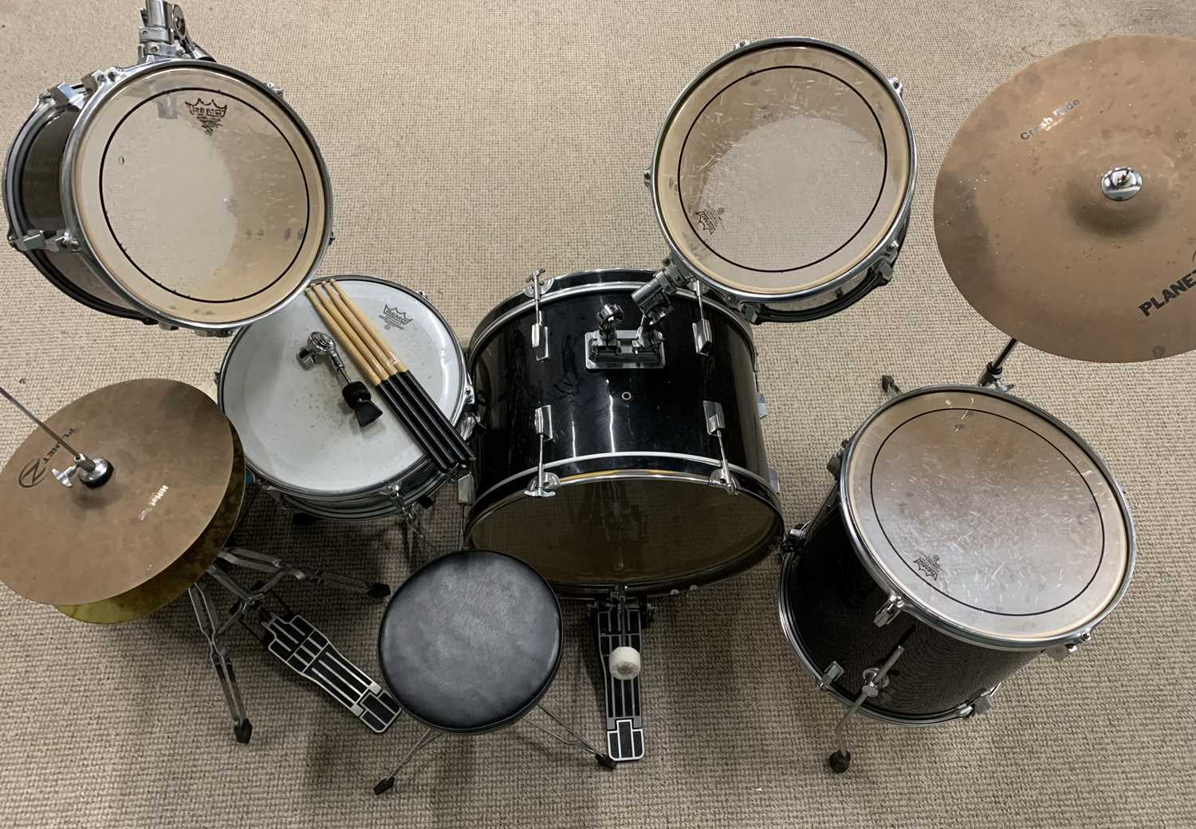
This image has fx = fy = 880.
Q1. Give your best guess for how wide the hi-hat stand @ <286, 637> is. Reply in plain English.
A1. Roughly 0.42 m.

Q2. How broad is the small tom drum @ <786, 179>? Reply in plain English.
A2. I'd say 0.37 m.

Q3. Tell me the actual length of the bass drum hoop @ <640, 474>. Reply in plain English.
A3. around 0.47 m

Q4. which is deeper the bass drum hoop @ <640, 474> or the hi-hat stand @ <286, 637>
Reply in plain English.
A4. The hi-hat stand is the farther one.

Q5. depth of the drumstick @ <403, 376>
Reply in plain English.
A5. Estimated at 1.39 m.

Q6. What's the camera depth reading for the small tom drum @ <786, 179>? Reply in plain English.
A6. I'd say 1.24 m.

